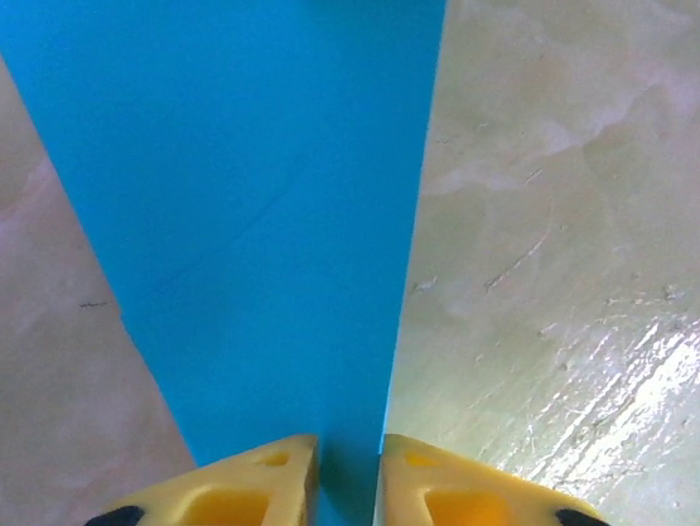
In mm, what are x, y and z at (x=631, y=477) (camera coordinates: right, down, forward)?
(60, 46, 105)

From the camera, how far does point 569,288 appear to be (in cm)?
11.0

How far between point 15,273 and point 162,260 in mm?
36

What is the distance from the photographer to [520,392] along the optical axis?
108 millimetres

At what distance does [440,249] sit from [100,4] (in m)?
0.10

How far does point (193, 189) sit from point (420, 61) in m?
0.06

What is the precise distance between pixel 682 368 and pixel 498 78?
0.251 feet

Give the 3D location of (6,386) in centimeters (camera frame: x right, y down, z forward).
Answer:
(-8.1, 2.9, 11.4)

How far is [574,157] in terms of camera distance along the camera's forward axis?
0.11 meters

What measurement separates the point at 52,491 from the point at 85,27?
0.11 m

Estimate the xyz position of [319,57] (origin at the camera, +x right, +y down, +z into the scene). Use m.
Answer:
(-0.007, -0.049, 0.119)

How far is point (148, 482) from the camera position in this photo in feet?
0.36

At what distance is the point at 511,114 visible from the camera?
11.5 cm

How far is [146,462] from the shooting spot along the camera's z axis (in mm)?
110

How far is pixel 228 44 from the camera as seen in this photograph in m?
0.12

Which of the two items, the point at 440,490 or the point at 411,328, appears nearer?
the point at 440,490

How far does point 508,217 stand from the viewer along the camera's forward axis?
0.11 m

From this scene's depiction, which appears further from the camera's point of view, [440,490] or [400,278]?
[400,278]

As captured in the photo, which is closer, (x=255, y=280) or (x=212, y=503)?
(x=212, y=503)

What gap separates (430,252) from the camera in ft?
0.37
